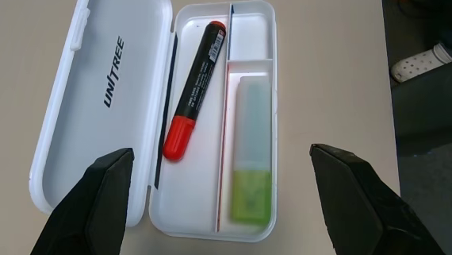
[INFO] the red marker @ column 201, row 73 observed depth: 25 centimeters
